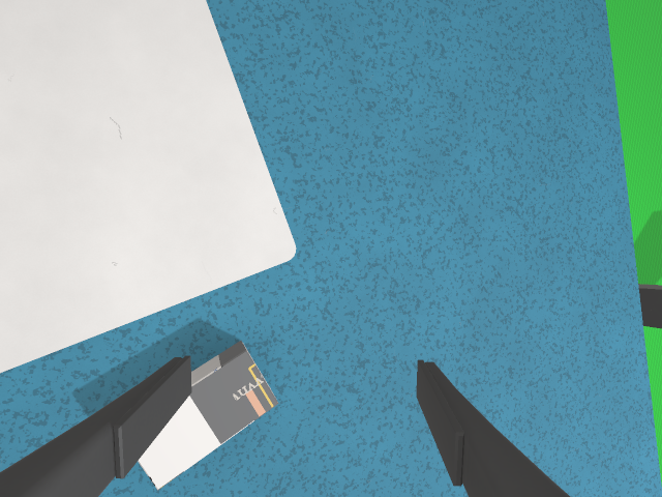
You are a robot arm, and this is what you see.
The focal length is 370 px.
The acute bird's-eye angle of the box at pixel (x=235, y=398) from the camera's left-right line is 30 degrees.
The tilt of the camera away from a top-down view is 20 degrees.
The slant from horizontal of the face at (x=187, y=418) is 0 degrees.
